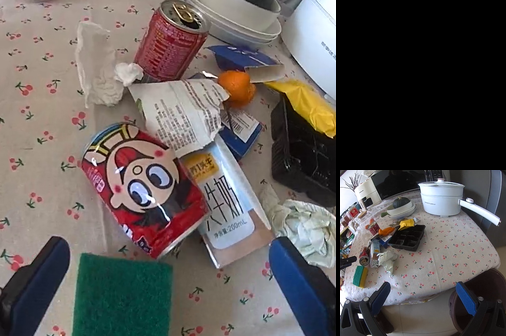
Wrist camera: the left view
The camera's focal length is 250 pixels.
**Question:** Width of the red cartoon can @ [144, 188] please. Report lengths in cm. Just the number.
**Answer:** 5.3

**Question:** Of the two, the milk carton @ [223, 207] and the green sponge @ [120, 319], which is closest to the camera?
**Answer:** green sponge

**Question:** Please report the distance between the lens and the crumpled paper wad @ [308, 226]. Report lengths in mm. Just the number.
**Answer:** 170

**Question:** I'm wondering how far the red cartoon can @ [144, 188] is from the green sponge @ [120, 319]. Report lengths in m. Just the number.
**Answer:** 0.081

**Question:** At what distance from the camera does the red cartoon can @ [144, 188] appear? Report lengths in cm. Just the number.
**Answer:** 14.3

